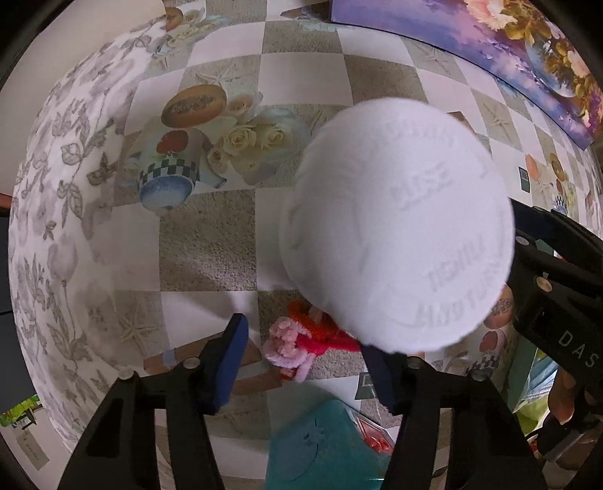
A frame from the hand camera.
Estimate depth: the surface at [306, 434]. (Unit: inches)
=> 4.5 inches.
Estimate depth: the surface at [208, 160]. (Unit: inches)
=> 5.2 inches.
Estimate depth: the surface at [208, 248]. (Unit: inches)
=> 5.3 inches.
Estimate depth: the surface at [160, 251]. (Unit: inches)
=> 5.2 inches.
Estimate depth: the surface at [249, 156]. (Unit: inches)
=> 5.2 inches.
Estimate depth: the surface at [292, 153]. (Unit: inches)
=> 5.2 inches.
